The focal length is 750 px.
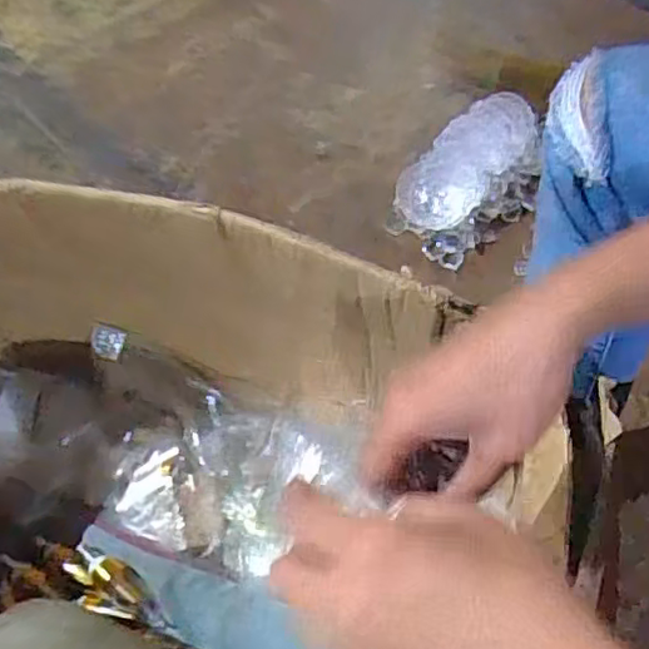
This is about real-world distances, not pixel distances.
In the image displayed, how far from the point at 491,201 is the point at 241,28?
572 millimetres

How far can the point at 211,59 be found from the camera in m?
1.296

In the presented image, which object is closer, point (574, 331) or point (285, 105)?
point (574, 331)

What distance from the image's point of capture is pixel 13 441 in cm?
91.6

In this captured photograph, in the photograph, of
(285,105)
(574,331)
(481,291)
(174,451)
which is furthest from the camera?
(285,105)

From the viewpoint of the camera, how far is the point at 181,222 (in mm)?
629

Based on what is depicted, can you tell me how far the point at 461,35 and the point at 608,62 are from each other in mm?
849

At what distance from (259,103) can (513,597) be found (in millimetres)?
1082

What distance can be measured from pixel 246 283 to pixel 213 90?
2.134ft

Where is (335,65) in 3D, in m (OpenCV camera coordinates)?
(0.030, -0.436, 1.306)

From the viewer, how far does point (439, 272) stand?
3.523ft

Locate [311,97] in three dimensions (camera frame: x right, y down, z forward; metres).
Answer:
(-0.010, -0.364, 1.244)

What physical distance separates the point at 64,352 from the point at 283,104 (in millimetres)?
558

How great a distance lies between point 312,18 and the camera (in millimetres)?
1377

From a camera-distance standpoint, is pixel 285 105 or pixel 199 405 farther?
pixel 285 105

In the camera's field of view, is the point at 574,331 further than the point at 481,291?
No

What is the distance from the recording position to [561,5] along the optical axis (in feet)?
4.446

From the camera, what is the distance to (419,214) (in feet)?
3.539

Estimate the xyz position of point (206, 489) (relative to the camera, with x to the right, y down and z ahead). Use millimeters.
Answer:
(-121, 180, 829)

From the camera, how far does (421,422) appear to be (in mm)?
355

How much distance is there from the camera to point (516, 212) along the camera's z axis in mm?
1099

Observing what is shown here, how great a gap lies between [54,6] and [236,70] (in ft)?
1.166

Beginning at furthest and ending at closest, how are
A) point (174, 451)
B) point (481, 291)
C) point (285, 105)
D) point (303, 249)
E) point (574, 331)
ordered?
1. point (285, 105)
2. point (481, 291)
3. point (174, 451)
4. point (303, 249)
5. point (574, 331)
